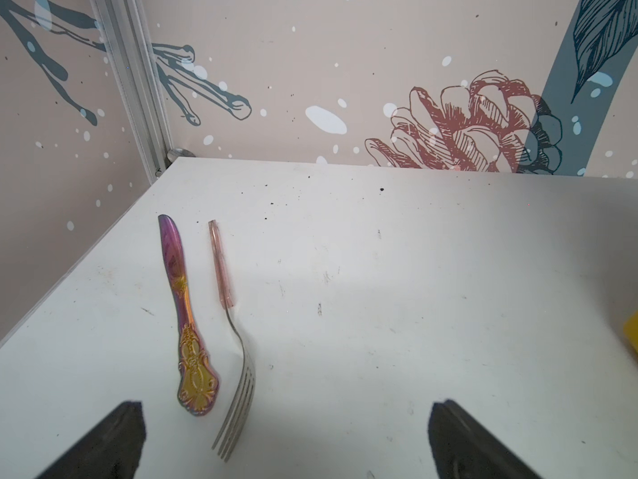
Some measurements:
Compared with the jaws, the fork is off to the left.
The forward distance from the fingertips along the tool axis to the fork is 6.7 centimeters.
